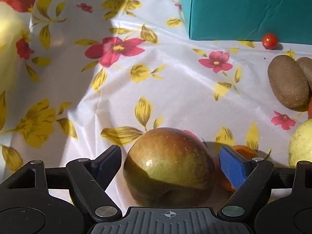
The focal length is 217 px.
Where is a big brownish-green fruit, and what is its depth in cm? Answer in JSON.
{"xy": [169, 166], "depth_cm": 12.1}
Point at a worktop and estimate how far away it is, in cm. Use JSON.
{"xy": [169, 85], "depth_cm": 25.5}
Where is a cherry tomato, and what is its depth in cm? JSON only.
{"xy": [270, 41], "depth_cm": 28.9}
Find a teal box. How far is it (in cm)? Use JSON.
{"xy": [255, 16], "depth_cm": 27.7}
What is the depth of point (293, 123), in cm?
22.1
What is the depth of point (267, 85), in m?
0.26
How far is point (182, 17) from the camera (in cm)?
34.4
